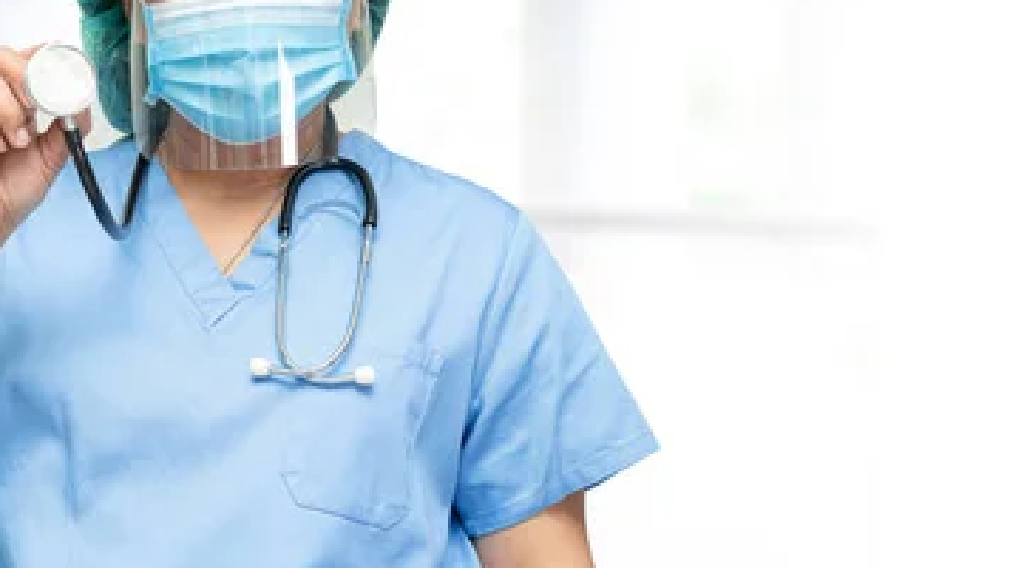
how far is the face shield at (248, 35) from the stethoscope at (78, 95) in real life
0.4 ft or so.
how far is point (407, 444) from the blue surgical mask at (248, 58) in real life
0.9 ft or so.
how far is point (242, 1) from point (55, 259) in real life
0.7 ft or so.
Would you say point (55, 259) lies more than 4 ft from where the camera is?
Yes.
